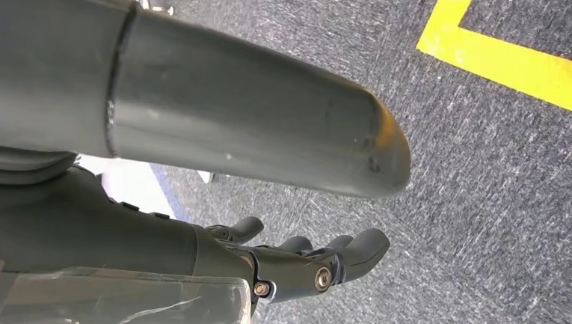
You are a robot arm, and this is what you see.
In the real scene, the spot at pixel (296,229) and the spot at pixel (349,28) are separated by 54.5 cm, point to point.
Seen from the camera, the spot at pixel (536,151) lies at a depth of 48.5 cm.
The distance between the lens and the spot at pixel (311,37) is 82.6 cm.
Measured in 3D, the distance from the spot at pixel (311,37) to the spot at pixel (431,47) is 32.8 cm.
